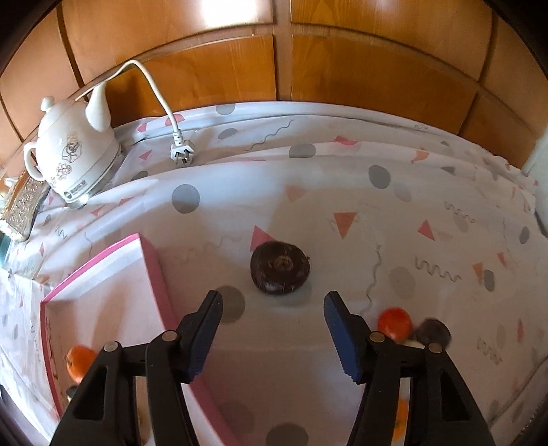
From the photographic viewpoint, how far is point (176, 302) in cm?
15.8

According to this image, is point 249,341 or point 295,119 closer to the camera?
point 249,341

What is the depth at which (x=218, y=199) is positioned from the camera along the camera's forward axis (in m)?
0.208

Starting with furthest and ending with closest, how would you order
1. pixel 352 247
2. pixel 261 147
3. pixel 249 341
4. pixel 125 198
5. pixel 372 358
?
pixel 261 147, pixel 125 198, pixel 352 247, pixel 249 341, pixel 372 358

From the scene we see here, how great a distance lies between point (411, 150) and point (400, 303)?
0.190 metres

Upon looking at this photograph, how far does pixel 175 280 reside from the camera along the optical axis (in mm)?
168

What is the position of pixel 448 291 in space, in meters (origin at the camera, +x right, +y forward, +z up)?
(0.180, 0.155, -0.054)

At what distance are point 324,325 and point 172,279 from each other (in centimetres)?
13.3

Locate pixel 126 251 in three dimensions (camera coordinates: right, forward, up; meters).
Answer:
(-0.137, 0.164, -0.011)

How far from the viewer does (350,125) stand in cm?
26.3

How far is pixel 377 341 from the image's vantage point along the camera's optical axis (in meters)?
0.070

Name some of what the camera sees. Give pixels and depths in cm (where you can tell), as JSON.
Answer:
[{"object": "small red fruit", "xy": [395, 323], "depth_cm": 12.9}, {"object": "patterned box", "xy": [24, 202]}, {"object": "white electric kettle", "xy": [74, 151]}, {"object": "orange fruit", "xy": [78, 360]}, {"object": "dark brown round fruit", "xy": [280, 267], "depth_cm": 15.3}, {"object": "pink-edged tray", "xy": [113, 302], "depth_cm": 15.6}]

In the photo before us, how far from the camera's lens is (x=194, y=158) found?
25.7cm

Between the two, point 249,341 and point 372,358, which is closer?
point 372,358

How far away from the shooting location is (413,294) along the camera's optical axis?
15.8cm

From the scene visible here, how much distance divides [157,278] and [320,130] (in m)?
0.266

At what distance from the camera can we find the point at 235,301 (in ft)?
0.526

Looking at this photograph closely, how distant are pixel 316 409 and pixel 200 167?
0.243 meters
